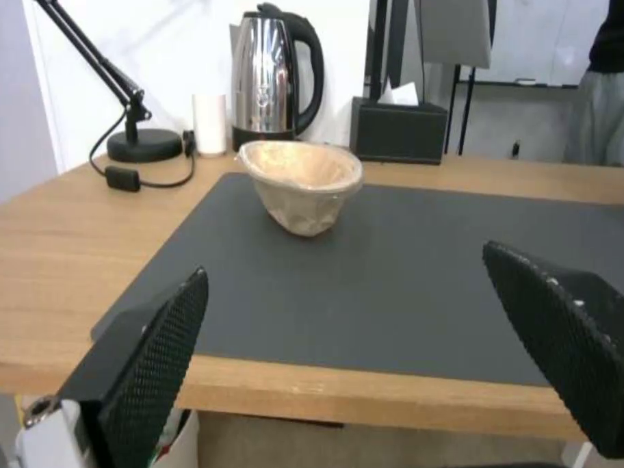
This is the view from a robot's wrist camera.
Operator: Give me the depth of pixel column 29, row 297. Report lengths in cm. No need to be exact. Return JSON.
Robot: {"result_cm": 29}
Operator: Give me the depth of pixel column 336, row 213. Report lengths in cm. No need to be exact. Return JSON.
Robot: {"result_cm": 40}
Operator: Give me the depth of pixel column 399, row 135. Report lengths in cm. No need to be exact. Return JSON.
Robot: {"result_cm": 73}
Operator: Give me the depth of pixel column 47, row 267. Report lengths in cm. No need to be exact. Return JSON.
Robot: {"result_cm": 33}
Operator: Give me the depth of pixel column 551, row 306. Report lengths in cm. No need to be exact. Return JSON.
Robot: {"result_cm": 9}
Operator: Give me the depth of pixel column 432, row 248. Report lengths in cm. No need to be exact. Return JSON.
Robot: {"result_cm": 41}
